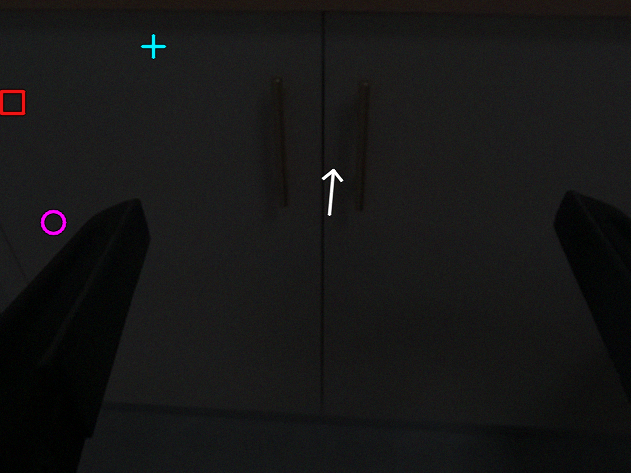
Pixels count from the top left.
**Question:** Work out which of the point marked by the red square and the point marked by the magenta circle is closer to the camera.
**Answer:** the point marked by the red square

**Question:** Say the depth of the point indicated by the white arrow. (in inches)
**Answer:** 22.4 in

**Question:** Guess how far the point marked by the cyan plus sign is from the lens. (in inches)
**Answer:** 19.4 in

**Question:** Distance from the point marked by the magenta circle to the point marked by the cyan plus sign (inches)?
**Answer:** 10.8 in

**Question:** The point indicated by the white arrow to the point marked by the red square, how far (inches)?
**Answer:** 13.0 in

